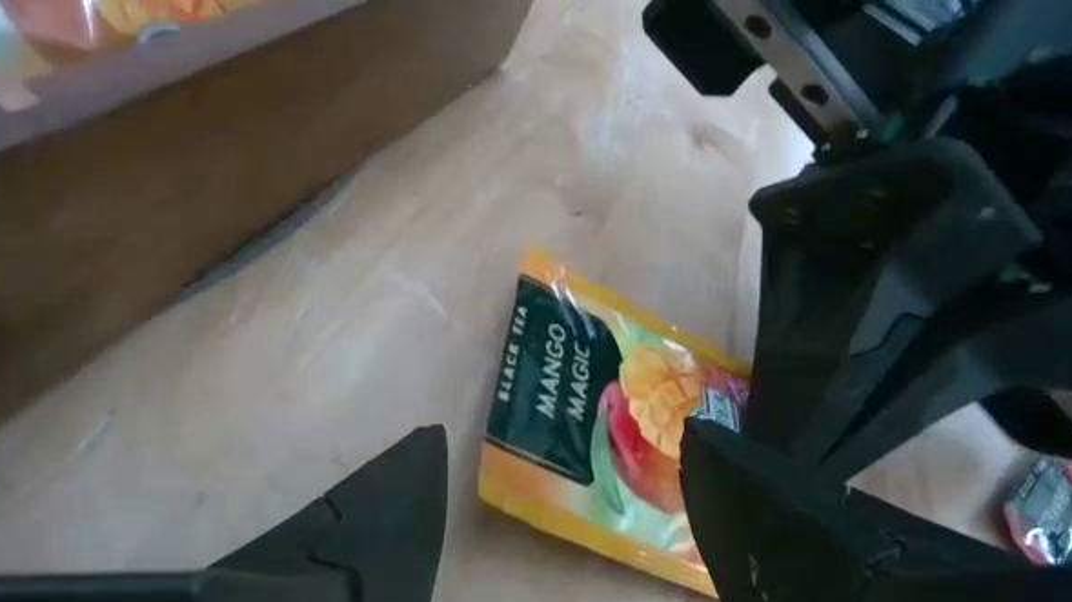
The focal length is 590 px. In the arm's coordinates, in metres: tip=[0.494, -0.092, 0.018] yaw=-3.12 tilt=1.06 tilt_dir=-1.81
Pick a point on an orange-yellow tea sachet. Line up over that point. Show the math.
Orange-yellow tea sachet: pixel (601, 428)
Where the gripper would land: (523, 469)
Offset right in the picture ≈ 0.019 m
Offset up in the picture ≈ 0.013 m
Picture right, in the arm's axes = (cos(yaw), sin(yaw)) = (cos(-3.12), sin(-3.12)) = (-1.000, -0.022)
Picture up, in the arm's axes = (-sin(yaw), cos(yaw)) = (0.022, -1.000)
Move = offset right × picture right + offset up × picture up = 0.019 × (-1.000, -0.022) + 0.013 × (0.022, -1.000) = (-0.019, -0.013) m
Target = tip + move = (0.494, -0.092) + (-0.019, -0.013) = (0.475, -0.105) m
Length of the move = √((-0.019)² + (-0.013)²) = 0.023 m
Lined up before moving (within 0.02 m)? 0.023 ≥ 0.02, so no
